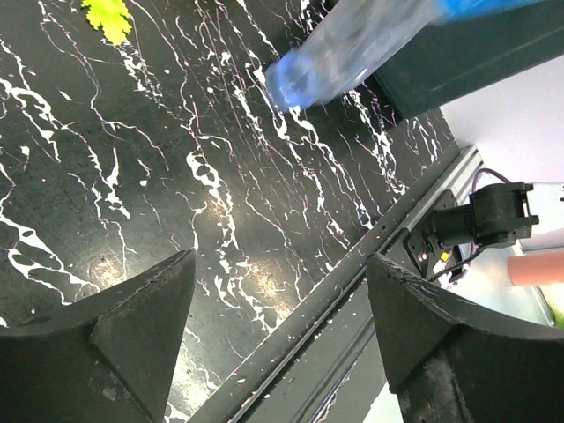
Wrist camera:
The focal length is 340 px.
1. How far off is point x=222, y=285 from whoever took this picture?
around 339 mm
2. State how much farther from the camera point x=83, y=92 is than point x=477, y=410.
around 233 mm
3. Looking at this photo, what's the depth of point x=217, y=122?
around 377 mm
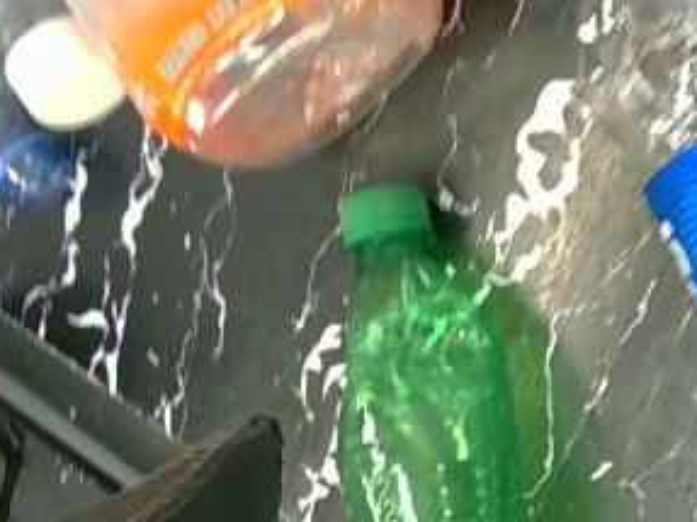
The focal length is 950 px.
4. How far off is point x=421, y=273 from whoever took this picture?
around 317 mm
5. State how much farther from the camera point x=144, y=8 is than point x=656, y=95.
around 58 mm
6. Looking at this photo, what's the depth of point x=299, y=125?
around 322 mm
